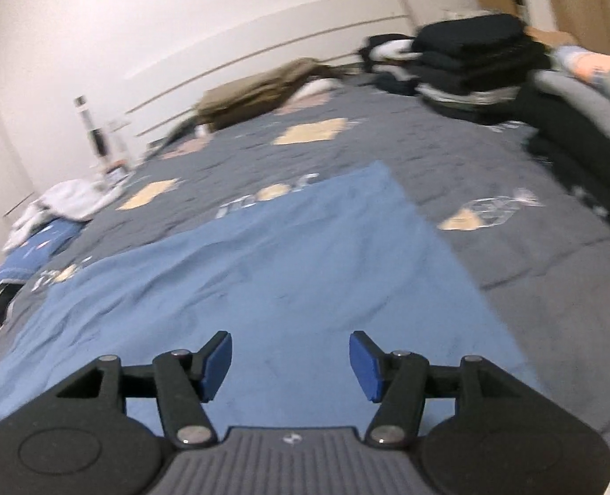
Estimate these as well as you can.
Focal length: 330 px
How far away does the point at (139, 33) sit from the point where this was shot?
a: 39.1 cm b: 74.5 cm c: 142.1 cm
c
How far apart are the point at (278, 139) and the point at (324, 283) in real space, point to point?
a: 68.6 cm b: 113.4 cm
a
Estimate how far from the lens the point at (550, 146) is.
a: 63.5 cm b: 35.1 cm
b
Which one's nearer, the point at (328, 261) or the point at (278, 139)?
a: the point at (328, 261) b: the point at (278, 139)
a
